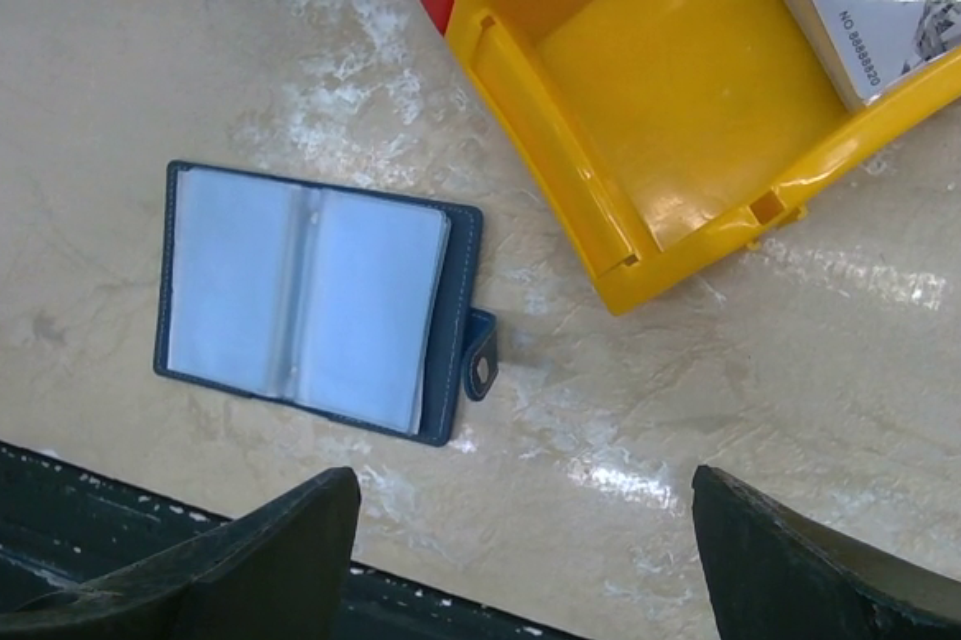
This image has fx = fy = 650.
If this photo were rotated 90 degrees clockwise, would the card holder @ (254, 362) end up nearer the top or bottom? -> Top.
Would the right arm have the shorter reach to the card holder @ (254, 362), if arms stood at the photo's left and right edges? -> No.
